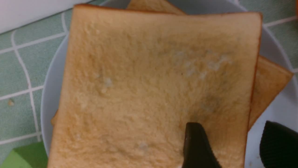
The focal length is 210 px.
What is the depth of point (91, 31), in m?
0.133
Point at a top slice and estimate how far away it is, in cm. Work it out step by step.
Location: (151, 81)
Opposite edges: (62, 86), (251, 94)
Span in the image = sqrt((251 - 62)^2 + (94 - 86)^2) = 189 px
Physical span: about 11.5 cm
Distance = focal length * physical span / span in the image = 210 * 11.5 / 189 = 12.8 cm
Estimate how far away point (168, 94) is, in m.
0.131
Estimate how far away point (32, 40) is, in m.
0.188
